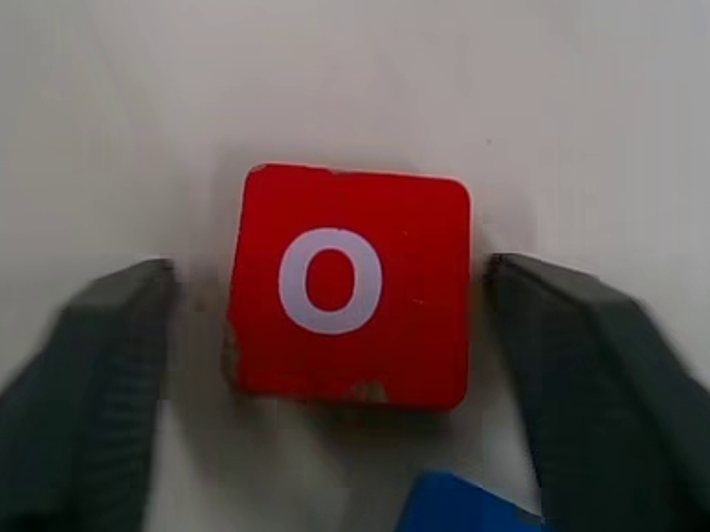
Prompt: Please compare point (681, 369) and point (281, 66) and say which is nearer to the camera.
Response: Point (681, 369).

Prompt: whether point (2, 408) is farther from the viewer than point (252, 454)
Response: No.

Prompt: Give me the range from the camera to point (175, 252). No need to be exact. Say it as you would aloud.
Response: One hundred seven millimetres.

